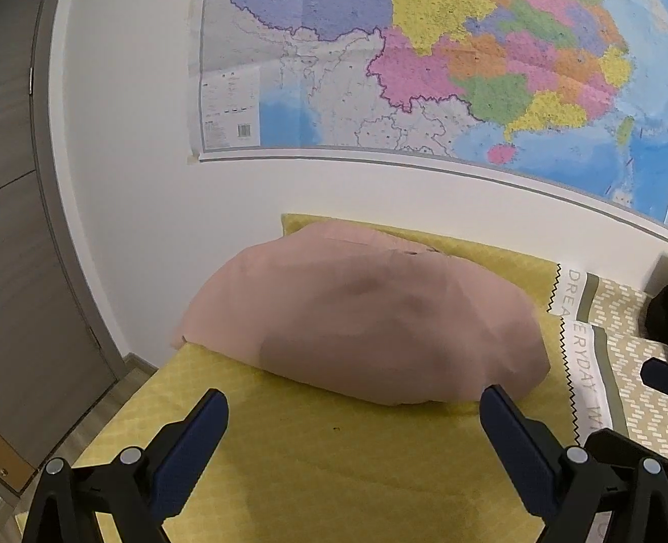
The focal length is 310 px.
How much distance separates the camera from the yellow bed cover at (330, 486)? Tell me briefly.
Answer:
18.1 cm from the camera.
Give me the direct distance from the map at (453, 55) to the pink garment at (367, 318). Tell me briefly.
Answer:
approx 34.3 cm
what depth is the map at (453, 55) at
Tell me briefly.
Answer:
Estimated at 30.7 cm.
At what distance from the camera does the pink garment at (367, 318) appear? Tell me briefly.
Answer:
Its depth is about 27.3 cm.
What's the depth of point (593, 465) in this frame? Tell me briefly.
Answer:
I'd estimate 5.4 cm.
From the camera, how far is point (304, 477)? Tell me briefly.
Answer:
18.8 cm from the camera.
